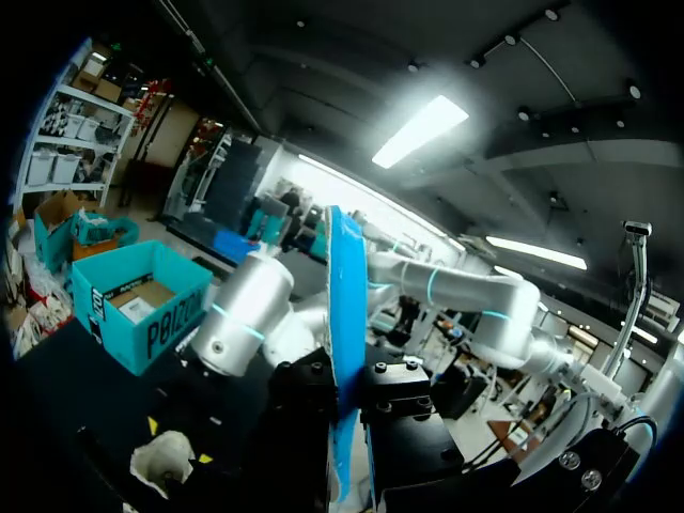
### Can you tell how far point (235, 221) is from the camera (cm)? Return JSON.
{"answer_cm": 168}

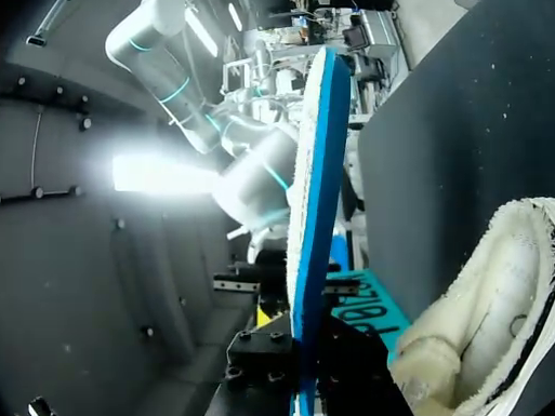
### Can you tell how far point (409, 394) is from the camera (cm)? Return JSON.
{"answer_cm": 11}

